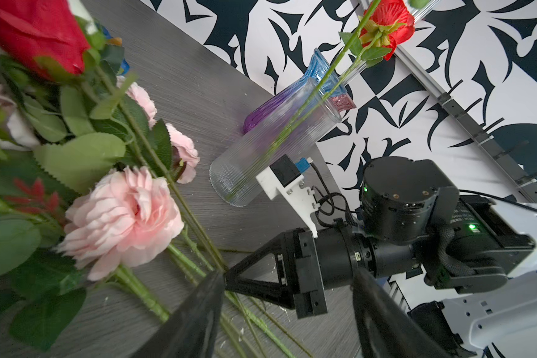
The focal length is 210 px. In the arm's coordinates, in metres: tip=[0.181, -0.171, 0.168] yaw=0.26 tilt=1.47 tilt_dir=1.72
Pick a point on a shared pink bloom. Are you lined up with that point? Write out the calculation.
Shared pink bloom: pixel (122, 218)
Going straight down, the gripper lands: below the picture
Offset right in the picture ≈ -0.065 m
Offset up in the picture ≈ 0.038 m
Picture right, in the arm's axes = (cos(yaw), sin(yaw)) = (cos(0.26), sin(0.26)) = (0.966, 0.257)
Picture up, in the arm's axes = (-sin(yaw), cos(yaw)) = (-0.257, 0.966)
Move = offset right × picture right + offset up × picture up = -0.065 × (0.966, 0.257) + 0.038 × (-0.257, 0.966) = (-0.073, 0.020) m
New position = tip + move = (0.181, -0.171) + (-0.073, 0.020) = (0.108, -0.151) m
Length of the move = √((-0.073)² + 0.020²) = 0.076 m
Lined up (within 0.02 m)? 0.076 ≥ 0.02, so no
